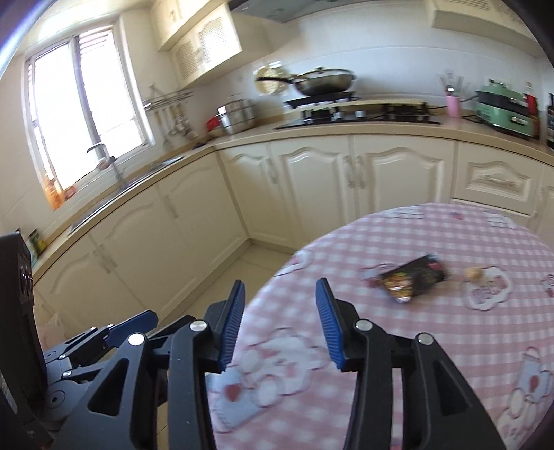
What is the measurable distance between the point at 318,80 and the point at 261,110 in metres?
0.772

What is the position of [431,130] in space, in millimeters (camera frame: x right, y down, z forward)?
(504, -334, 517)

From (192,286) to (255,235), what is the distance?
0.557m

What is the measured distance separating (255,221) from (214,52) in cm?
123.1

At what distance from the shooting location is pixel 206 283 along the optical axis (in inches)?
51.36

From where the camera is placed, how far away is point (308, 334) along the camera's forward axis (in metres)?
0.204

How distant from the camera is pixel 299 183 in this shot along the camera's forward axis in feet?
3.291

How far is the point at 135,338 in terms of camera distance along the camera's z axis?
0.207 ft

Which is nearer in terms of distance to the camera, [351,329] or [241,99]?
[351,329]

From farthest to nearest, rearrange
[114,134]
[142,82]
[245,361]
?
[114,134] → [142,82] → [245,361]

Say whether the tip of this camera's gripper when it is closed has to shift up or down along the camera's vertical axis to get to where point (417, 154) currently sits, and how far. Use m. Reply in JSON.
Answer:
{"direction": "up", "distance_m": 0.307}

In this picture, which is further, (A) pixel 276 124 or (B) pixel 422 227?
(A) pixel 276 124

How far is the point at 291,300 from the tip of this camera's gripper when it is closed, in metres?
0.127

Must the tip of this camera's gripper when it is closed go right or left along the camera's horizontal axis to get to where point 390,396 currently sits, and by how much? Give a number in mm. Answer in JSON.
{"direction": "right", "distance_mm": 31}

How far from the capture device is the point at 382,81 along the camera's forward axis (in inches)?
35.09

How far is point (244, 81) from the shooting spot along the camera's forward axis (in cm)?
137.4

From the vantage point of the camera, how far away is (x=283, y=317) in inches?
9.05

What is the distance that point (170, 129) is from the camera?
4.648 ft

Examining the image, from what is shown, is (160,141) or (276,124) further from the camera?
(160,141)

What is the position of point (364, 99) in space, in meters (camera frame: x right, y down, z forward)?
(0.486, -0.758, 0.985)

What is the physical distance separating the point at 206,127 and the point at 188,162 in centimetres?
80.7

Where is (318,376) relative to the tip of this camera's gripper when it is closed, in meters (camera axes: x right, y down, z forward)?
(0.035, 0.098, 0.033)

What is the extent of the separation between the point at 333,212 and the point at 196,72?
142.2cm

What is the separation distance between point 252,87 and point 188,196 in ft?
3.310

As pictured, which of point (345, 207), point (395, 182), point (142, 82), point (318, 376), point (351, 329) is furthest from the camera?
point (142, 82)

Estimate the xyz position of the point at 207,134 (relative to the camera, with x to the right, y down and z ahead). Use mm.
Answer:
(-631, -862, 1680)

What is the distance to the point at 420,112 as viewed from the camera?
0.701 meters
